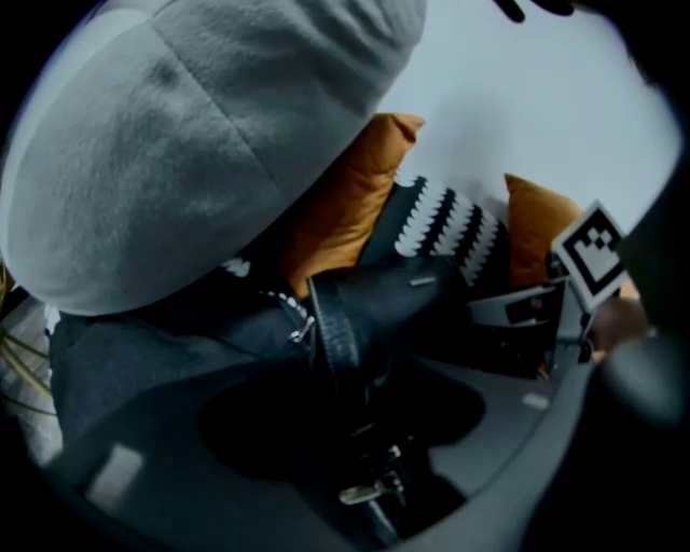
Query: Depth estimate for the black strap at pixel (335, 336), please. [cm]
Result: 11.2 cm from the camera.
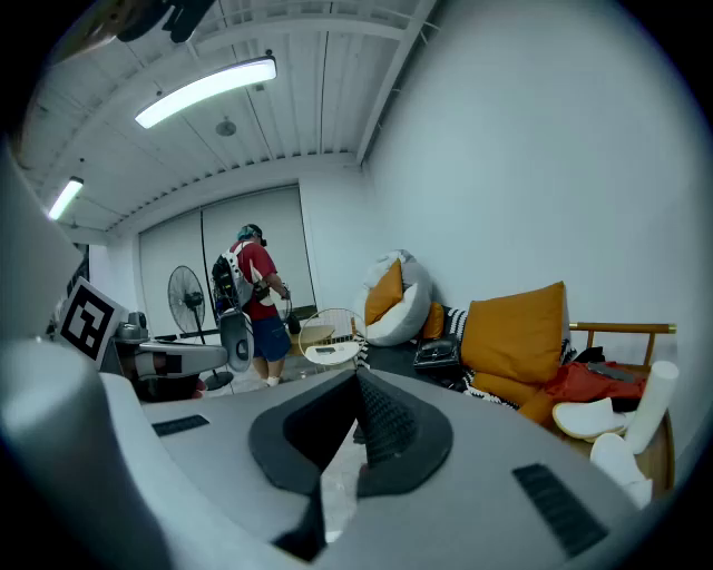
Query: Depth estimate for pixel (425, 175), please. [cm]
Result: 118.2 cm from the camera.
